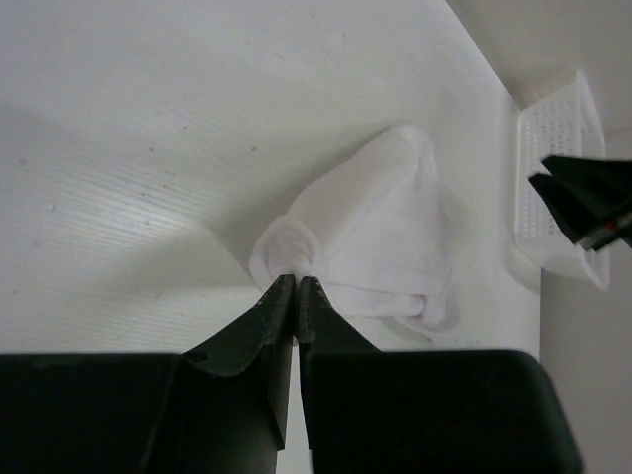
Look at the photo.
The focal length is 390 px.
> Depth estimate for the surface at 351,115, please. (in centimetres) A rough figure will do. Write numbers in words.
thirty-eight centimetres
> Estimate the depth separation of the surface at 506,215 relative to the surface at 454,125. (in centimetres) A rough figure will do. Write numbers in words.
twelve centimetres
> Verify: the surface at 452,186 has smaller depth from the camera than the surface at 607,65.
yes
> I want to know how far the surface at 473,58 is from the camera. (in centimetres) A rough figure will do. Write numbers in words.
sixty centimetres
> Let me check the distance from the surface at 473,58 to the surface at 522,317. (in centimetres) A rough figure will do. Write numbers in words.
forty-four centimetres
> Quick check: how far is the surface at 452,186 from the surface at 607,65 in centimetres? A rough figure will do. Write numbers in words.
forty centimetres
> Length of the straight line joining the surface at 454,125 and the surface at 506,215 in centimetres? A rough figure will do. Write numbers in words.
twenty-one centimetres
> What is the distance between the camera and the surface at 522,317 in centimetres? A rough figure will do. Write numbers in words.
sixty-eight centimetres
